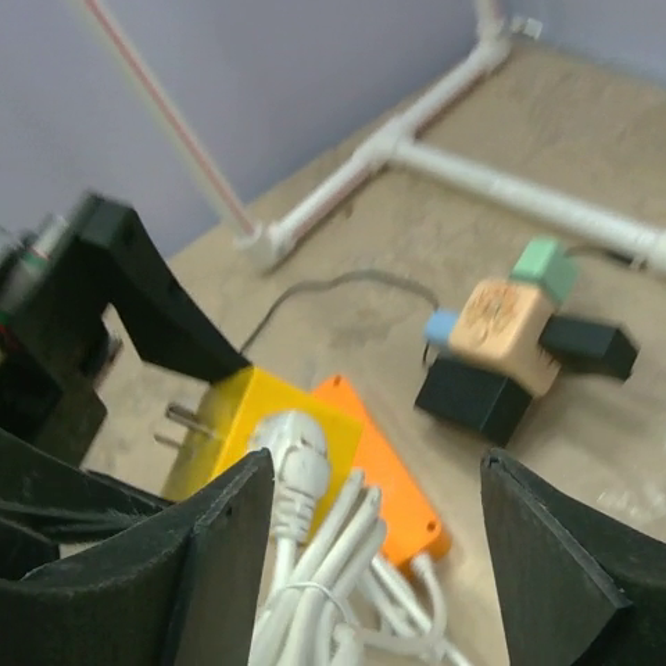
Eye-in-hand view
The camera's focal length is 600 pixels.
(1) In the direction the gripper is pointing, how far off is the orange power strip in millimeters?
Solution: 94
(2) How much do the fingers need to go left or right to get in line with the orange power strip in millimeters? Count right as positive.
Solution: +22
